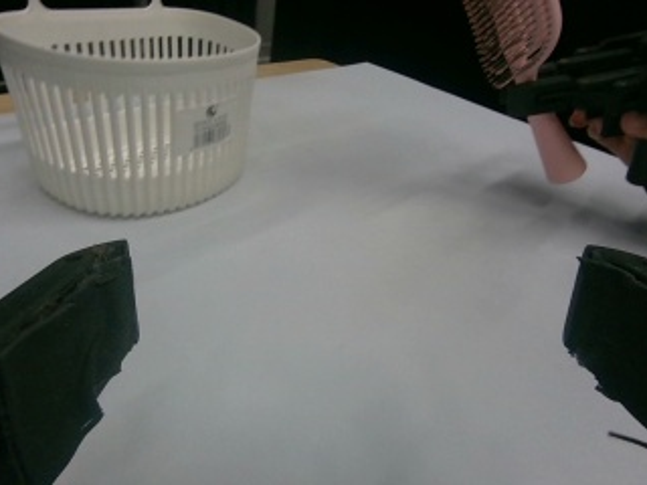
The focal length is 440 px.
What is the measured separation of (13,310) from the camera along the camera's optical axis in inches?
2.37

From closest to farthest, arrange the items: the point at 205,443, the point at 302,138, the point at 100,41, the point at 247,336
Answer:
the point at 205,443 < the point at 247,336 < the point at 100,41 < the point at 302,138

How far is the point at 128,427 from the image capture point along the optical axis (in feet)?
0.563

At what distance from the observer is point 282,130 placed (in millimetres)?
438

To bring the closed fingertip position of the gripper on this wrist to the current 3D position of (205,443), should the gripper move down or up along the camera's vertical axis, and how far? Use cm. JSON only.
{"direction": "down", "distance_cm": 7.3}

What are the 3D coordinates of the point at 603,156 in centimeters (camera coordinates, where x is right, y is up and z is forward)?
(33.8, 10.4, 53.7)

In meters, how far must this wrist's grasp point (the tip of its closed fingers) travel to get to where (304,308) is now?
0.133

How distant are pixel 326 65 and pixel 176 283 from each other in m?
0.574

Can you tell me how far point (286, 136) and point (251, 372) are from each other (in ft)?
0.910

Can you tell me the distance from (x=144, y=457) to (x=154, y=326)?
66 millimetres

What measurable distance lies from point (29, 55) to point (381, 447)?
25.1 cm

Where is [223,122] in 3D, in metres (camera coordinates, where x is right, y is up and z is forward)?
(-0.064, 0.077, 0.279)

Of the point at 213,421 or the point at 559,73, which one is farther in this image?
the point at 559,73

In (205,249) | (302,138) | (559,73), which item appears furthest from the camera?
(302,138)

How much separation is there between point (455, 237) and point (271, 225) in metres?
0.138

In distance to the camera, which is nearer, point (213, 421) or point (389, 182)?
point (213, 421)

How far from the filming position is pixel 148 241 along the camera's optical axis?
0.265m

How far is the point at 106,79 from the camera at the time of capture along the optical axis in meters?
0.219

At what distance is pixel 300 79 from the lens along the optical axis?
1.910 ft

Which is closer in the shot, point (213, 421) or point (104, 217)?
point (213, 421)

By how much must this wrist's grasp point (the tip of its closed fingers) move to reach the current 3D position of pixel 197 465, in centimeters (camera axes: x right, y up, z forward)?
(-5.4, -7.8, 5.1)

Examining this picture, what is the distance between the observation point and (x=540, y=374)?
0.772ft

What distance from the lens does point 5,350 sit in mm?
53

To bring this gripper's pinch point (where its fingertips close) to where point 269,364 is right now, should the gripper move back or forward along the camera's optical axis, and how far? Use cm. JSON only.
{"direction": "forward", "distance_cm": 9.5}

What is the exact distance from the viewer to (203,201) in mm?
306

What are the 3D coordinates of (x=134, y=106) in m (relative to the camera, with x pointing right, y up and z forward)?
(-0.102, 0.073, 0.232)

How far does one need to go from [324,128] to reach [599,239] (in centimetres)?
27.1
